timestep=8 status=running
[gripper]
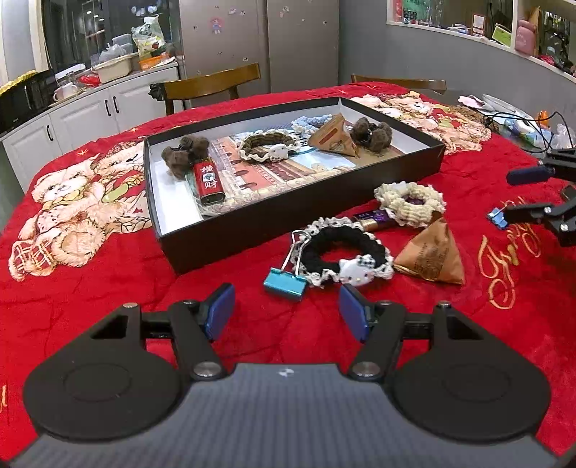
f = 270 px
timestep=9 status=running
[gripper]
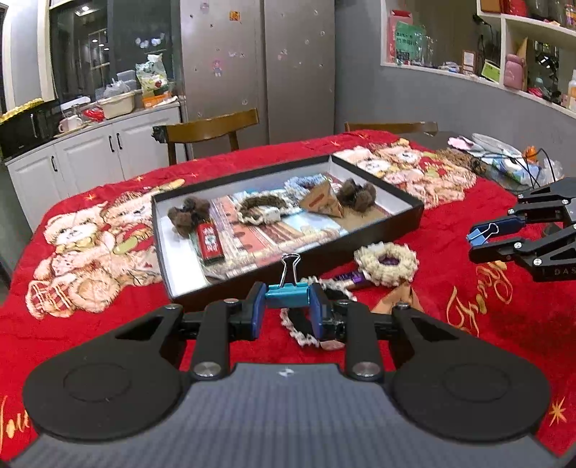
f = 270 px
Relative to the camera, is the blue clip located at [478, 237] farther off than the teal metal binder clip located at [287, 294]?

Yes.

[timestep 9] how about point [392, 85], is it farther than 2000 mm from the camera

No.

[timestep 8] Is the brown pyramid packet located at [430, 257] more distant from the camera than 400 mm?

No.

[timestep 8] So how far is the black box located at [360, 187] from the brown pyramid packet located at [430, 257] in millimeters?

~94 mm

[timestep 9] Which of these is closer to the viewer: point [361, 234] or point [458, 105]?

Point [361, 234], I think.

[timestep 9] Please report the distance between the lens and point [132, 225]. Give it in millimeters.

Around 365 mm.

